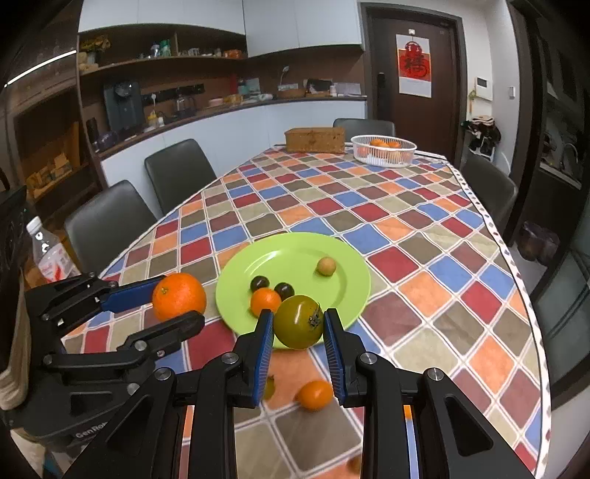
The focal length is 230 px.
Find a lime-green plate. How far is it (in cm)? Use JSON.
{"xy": [290, 257], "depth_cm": 37.4}
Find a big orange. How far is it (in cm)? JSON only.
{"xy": [179, 293], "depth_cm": 13.1}
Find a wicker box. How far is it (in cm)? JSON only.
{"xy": [302, 140], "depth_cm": 88.9}
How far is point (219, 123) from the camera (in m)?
1.299
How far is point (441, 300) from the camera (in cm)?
28.1
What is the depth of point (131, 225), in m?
0.729
